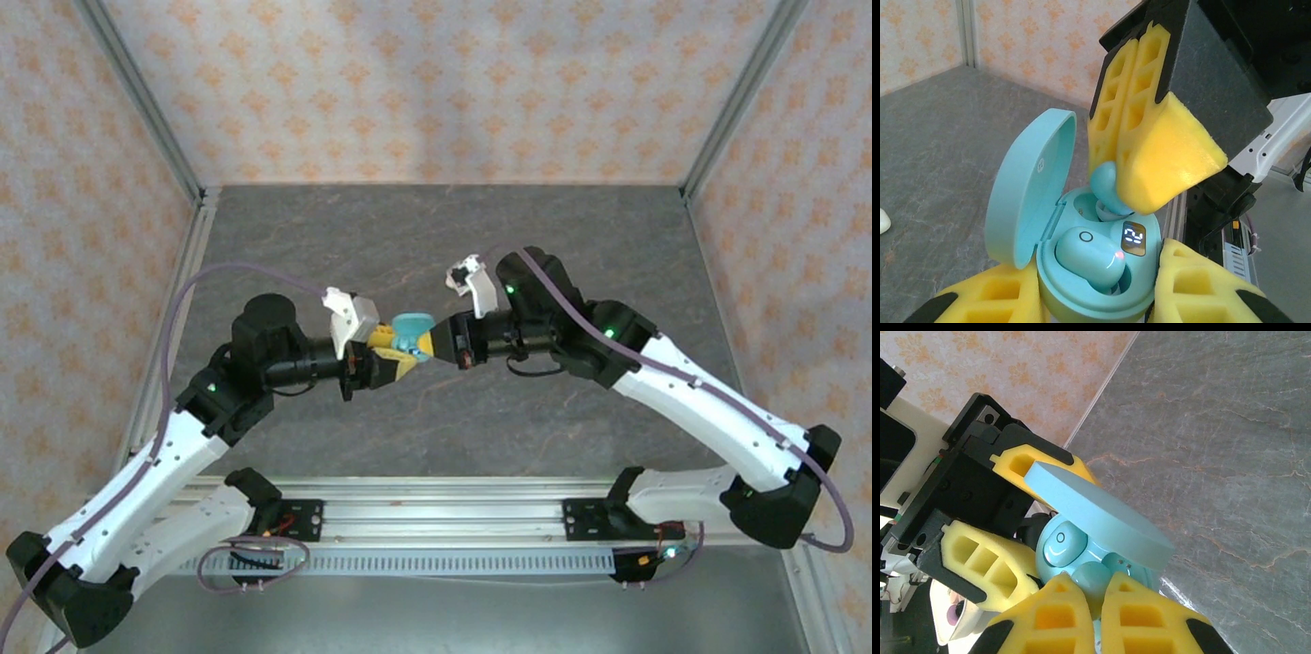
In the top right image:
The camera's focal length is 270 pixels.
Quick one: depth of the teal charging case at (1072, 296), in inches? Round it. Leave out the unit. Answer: 3
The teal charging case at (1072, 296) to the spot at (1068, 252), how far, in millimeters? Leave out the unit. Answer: 11
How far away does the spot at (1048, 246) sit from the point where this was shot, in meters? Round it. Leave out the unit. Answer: 0.08
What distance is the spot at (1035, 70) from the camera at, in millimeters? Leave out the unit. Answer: 817
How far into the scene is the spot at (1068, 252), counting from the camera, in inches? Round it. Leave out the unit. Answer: 3
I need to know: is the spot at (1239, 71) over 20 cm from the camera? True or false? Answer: false
